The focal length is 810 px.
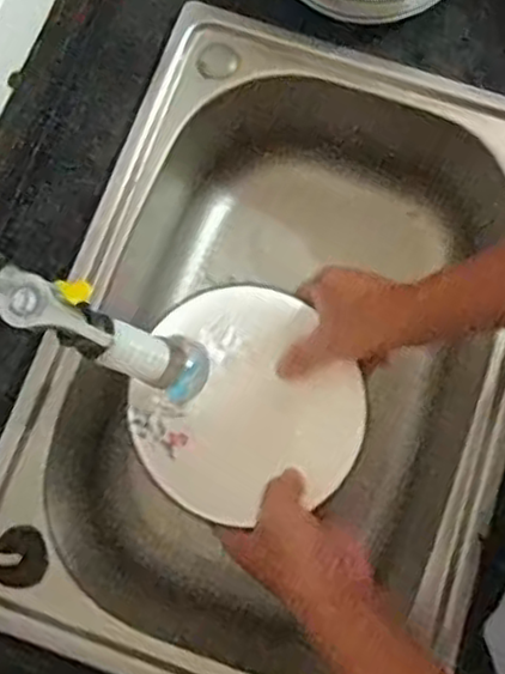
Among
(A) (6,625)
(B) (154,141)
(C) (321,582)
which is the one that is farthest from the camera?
(B) (154,141)

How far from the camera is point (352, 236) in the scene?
32.17 inches

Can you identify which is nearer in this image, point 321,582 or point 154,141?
point 321,582

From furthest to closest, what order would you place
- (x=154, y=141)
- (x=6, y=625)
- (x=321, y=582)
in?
1. (x=154, y=141)
2. (x=6, y=625)
3. (x=321, y=582)

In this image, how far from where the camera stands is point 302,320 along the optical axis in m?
0.622

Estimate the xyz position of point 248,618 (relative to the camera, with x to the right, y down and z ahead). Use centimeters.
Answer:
(-0.3, 21.3, 67.0)

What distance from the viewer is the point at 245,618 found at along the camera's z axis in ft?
2.199

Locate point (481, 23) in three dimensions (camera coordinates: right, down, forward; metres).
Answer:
(0.197, -0.268, 0.661)

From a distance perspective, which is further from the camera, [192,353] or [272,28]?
[272,28]

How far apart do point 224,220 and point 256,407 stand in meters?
0.252

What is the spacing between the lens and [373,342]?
23.37 inches

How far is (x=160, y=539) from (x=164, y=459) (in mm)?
150

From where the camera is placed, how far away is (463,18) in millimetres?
663

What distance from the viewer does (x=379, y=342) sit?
593 millimetres

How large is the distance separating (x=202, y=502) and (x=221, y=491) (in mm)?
16

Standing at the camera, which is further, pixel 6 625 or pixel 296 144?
pixel 296 144

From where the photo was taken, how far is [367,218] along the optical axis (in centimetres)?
80.5

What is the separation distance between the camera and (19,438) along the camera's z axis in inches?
25.16

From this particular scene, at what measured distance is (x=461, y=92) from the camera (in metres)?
0.645

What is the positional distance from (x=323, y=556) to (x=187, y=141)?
0.420m

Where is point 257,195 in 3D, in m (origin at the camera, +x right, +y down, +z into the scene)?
(0.005, -0.144, 0.811)

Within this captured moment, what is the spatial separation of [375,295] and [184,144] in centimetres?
30.5

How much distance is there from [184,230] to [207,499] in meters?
0.316
